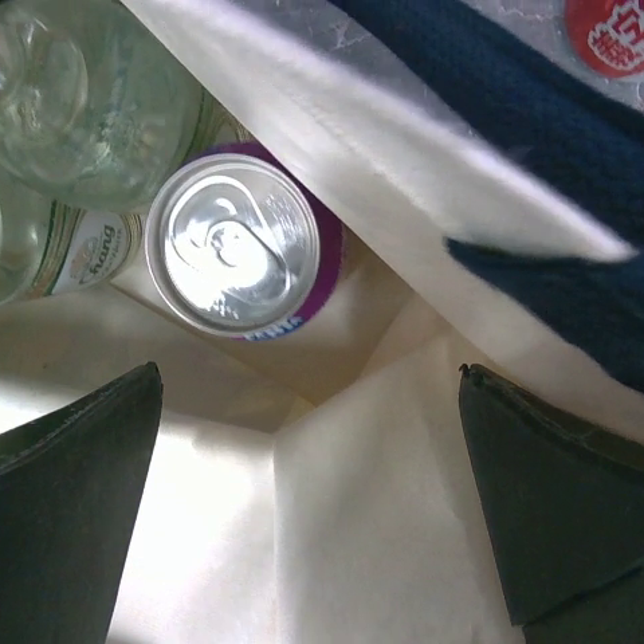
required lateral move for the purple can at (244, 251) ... left
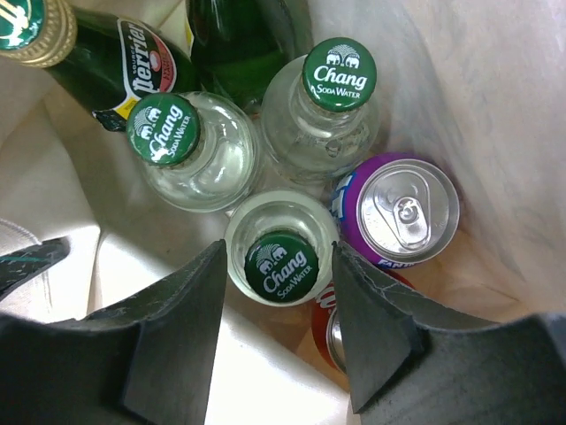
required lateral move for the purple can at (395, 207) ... right
